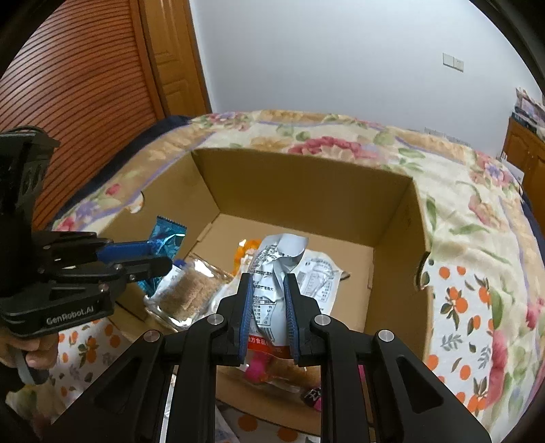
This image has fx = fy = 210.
Depth reading at point (x=403, y=323), in cm? No need to be exact.
12 cm, roughly.
Measure how far the open box @ (x=307, y=184) and point (x=116, y=276) are from each other. I need it in cm. No need to be exact.
Roughly 22 cm.
Report the depth difference of point (x=200, y=304) with respect to point (x=270, y=385). I need it in cm. No need to be exact.
It's 6 cm farther away.
Looking at this photo, is point (x=116, y=276) or the open box @ (x=307, y=184) farther from where the picture was taken?
It's the open box @ (x=307, y=184).
